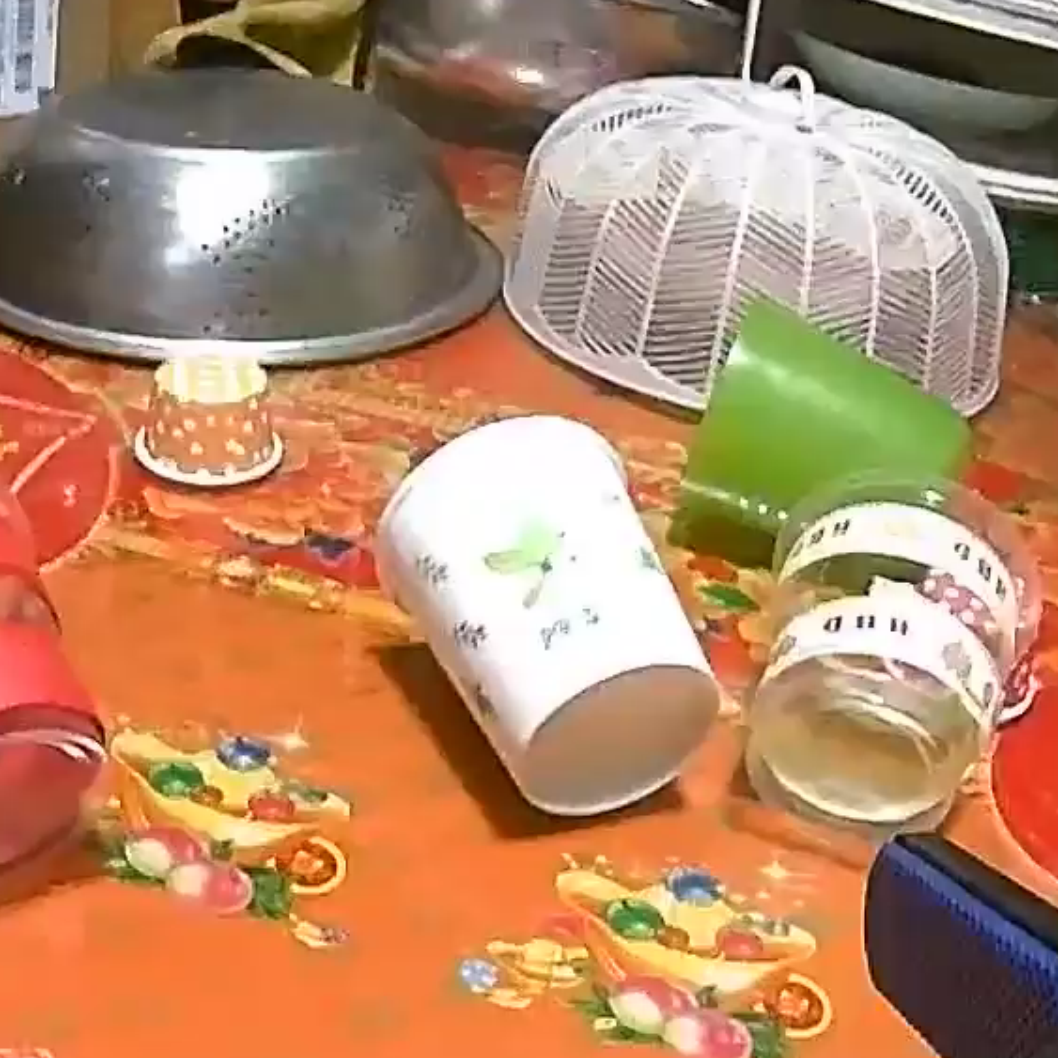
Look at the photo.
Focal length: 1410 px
Question: Swiping on a touchscreen showing this image from the white paper cup located at (519, 553) straight over to the green cup located at (801, 408), would the swipe go left or right?
(1) right
(2) left
Answer: (1) right

Question: Would panning the wrist camera slightly left bring the metal bowl located at (205, 205) nearer the image centre?
(1) no
(2) yes
Answer: (2) yes

